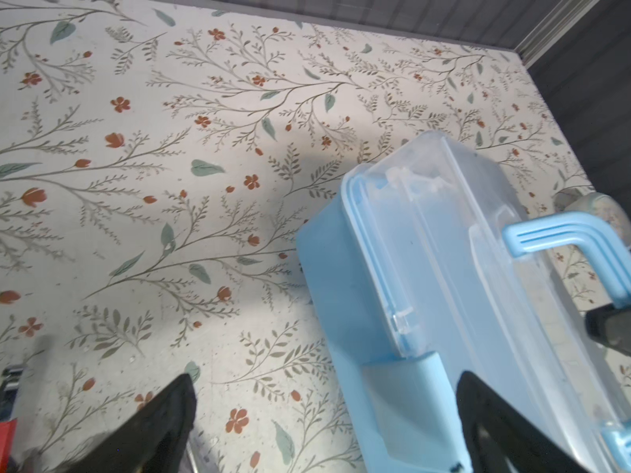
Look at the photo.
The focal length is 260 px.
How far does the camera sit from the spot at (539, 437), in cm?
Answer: 6.4
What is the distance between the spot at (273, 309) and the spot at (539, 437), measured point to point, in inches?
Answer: 8.1
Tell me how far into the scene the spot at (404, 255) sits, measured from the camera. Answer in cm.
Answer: 14.8
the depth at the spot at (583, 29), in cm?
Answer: 50.9
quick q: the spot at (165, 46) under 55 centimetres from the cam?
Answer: yes
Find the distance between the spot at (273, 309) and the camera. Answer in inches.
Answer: 9.7
